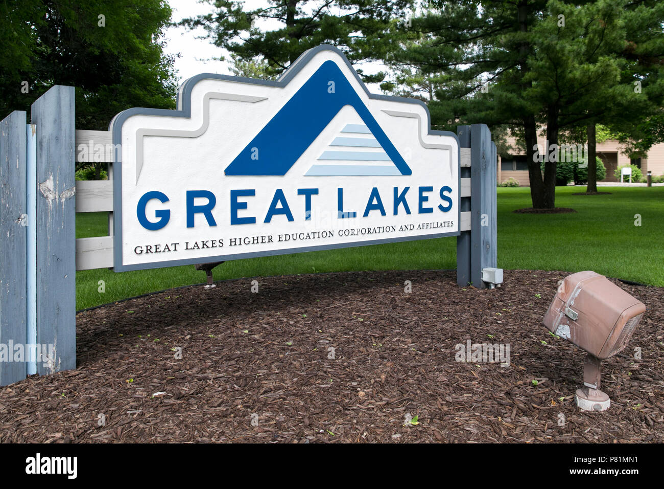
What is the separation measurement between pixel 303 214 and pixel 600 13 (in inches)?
378

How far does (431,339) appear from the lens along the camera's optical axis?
4.16 metres

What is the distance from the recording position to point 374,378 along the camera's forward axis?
3.44m

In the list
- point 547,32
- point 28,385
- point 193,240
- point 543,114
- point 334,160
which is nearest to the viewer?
point 28,385

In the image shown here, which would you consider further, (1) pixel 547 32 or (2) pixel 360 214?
(1) pixel 547 32

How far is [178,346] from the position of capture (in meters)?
4.05

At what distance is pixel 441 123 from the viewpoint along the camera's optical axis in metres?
14.8

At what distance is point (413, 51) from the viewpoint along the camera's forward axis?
1580cm

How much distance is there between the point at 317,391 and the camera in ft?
10.7

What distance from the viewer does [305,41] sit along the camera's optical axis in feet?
56.7

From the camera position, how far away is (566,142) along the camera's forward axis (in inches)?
1221

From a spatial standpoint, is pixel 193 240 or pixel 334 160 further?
pixel 334 160

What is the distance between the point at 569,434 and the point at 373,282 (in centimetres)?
362

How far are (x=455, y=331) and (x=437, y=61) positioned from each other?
13546mm

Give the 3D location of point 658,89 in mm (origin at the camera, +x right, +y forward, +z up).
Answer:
(7709, 12477, 3647)

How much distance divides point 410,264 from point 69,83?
1710cm

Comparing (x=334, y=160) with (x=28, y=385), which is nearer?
(x=28, y=385)

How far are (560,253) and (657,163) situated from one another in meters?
59.5

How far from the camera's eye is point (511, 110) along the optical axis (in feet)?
45.9

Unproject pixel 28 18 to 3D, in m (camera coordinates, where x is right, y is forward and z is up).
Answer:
(-6.84, 11.93, 5.09)

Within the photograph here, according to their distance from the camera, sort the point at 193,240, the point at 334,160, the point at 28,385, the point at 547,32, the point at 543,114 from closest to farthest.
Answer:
1. the point at 28,385
2. the point at 193,240
3. the point at 334,160
4. the point at 547,32
5. the point at 543,114

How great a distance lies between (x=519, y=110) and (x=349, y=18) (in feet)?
25.1

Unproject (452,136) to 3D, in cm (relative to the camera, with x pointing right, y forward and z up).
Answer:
(136, 598, 122)
